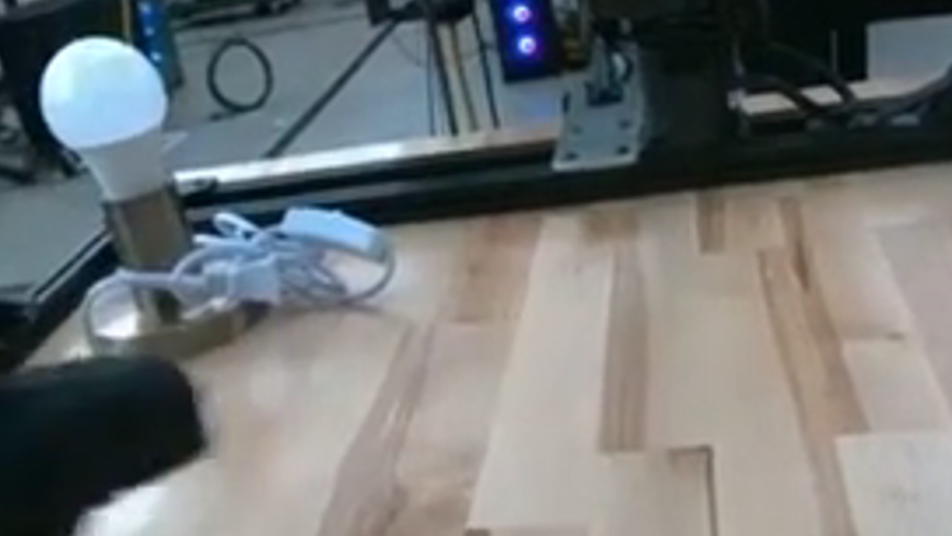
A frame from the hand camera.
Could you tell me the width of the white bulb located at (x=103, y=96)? 5.5 centimetres
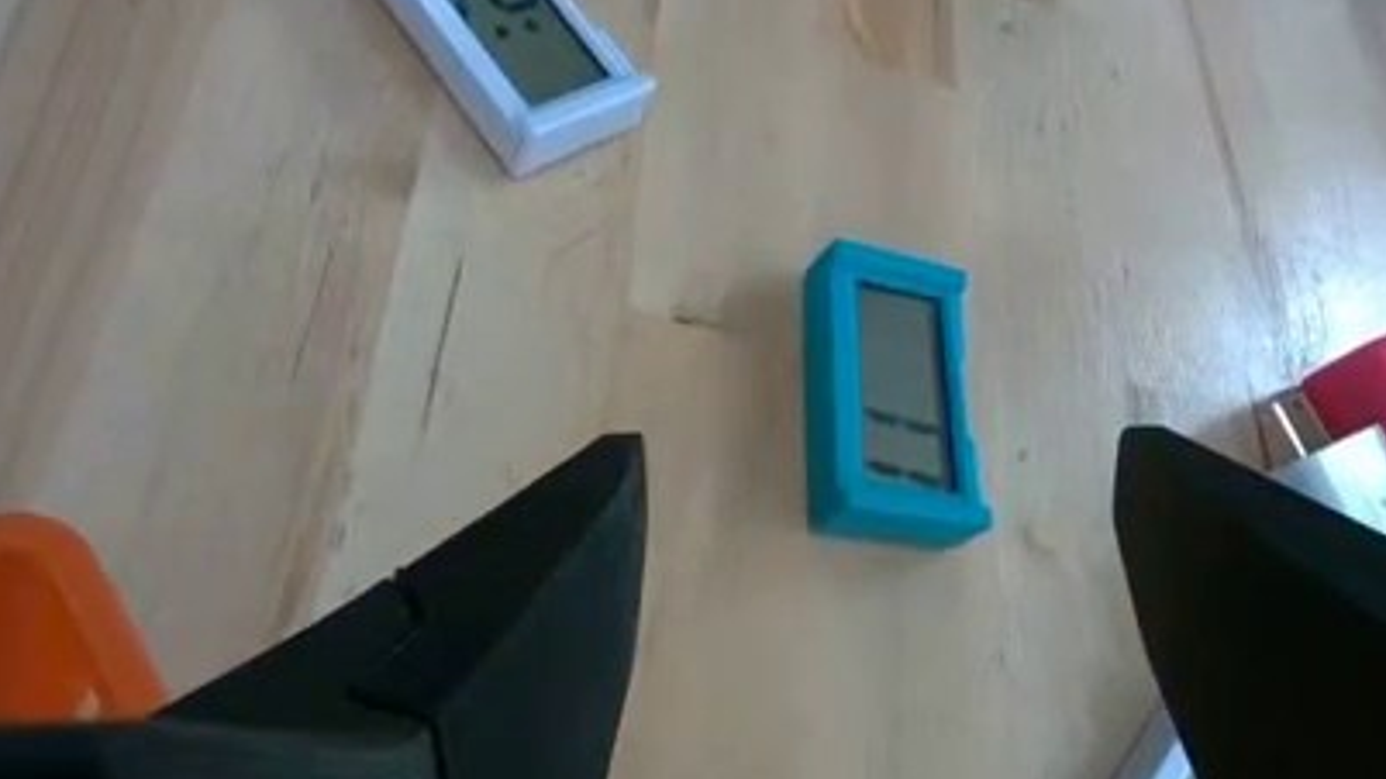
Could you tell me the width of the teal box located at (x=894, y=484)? 3.6 centimetres
